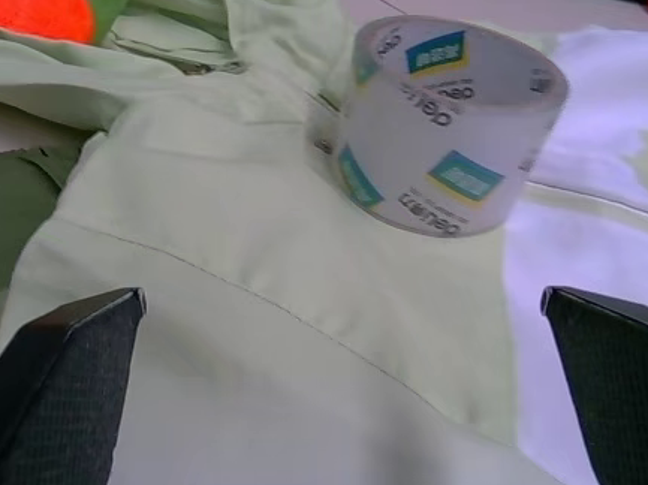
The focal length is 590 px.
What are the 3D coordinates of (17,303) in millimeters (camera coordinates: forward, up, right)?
(132, -14, -70)

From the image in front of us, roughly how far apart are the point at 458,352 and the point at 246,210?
0.251 feet

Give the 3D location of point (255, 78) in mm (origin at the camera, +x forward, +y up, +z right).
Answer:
(305, 84, -36)

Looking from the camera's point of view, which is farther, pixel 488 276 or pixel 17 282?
pixel 488 276

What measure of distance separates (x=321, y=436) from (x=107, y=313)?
7.0cm

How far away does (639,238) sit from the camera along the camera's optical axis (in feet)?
0.85

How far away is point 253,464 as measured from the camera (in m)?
0.13

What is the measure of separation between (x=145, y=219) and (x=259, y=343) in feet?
0.16

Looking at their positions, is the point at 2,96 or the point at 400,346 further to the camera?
the point at 2,96

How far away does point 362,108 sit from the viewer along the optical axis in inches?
8.89

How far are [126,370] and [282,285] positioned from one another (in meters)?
0.08

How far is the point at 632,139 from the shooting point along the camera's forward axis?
336 millimetres

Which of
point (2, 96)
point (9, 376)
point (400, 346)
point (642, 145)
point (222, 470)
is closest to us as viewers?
point (9, 376)

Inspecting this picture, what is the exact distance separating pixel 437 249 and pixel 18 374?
0.18m

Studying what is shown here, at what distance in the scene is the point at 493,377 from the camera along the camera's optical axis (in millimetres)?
168

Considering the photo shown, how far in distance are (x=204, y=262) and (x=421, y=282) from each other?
0.08 m

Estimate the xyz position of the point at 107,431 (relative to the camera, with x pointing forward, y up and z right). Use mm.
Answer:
(82, -27, -31)

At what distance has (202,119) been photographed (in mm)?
217

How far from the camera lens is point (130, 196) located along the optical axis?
0.555 ft

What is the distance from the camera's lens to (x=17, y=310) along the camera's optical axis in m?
0.13

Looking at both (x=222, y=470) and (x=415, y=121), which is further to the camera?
(x=415, y=121)

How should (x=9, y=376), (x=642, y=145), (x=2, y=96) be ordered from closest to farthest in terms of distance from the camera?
1. (x=9, y=376)
2. (x=2, y=96)
3. (x=642, y=145)

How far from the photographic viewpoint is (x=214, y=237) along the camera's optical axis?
0.17m
